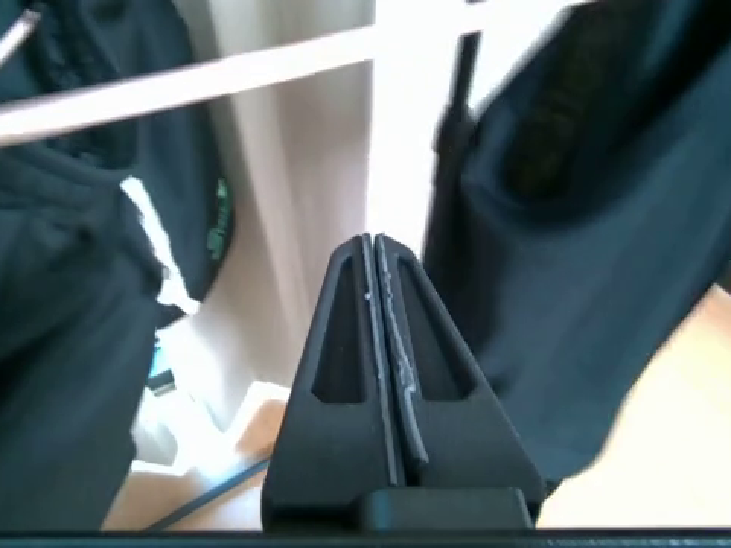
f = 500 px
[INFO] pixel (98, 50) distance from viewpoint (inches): 11
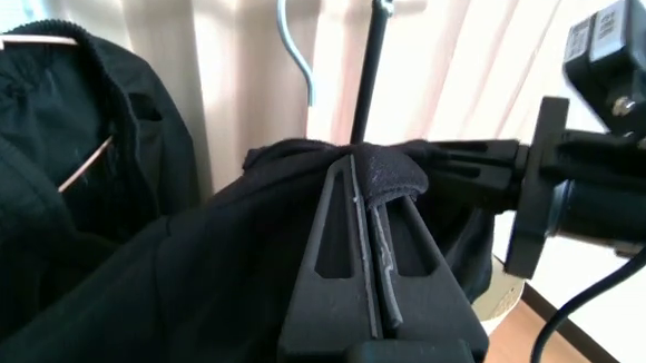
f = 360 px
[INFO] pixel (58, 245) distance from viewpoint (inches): 10
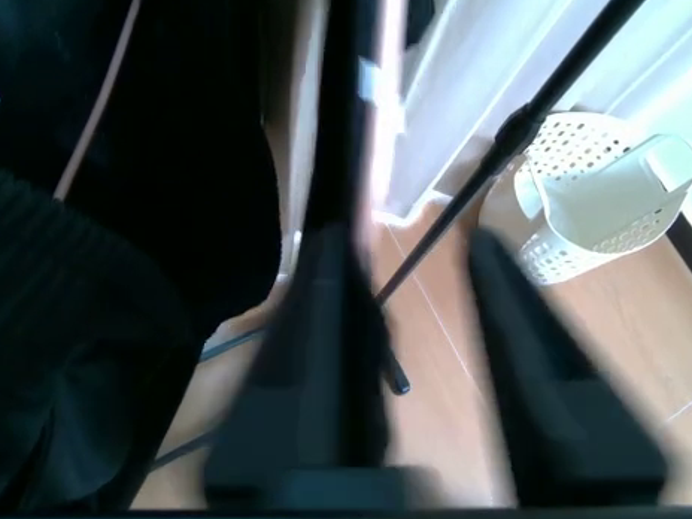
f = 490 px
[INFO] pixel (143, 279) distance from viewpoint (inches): 6
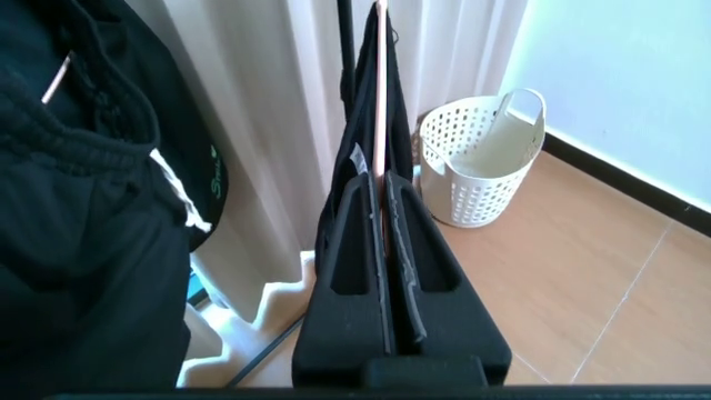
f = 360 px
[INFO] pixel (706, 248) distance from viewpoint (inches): 48
